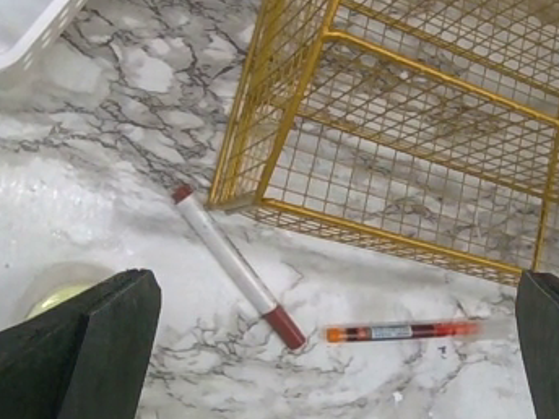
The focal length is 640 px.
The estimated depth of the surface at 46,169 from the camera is 37.6 cm.
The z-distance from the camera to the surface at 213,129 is 40.4 cm.
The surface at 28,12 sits 37.6 cm from the camera.
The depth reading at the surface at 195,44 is 40.4 cm.
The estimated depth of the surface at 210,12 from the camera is 40.8 cm.
